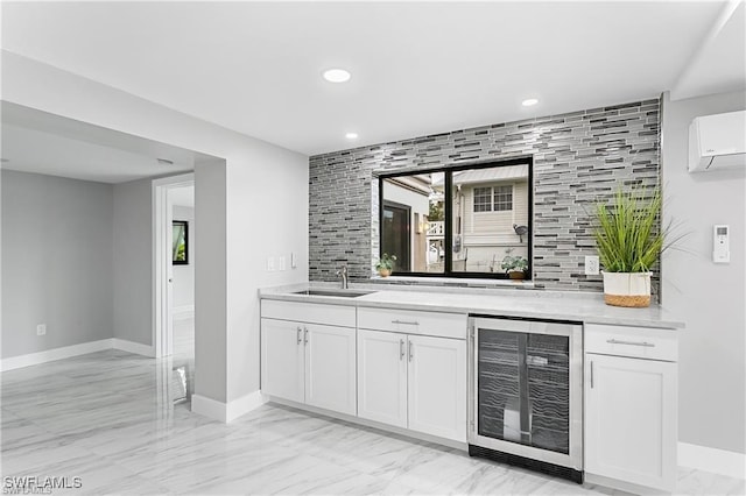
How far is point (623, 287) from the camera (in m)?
2.348
